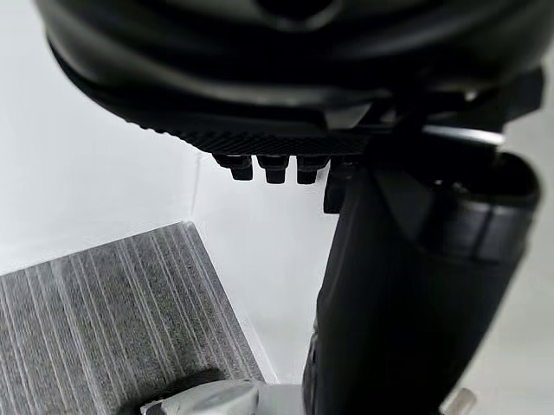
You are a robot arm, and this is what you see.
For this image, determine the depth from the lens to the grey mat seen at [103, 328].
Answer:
19.7 inches
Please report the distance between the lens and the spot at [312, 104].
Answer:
2.1 inches
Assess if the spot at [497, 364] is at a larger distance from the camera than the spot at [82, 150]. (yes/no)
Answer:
no
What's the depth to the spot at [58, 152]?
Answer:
12.3 inches
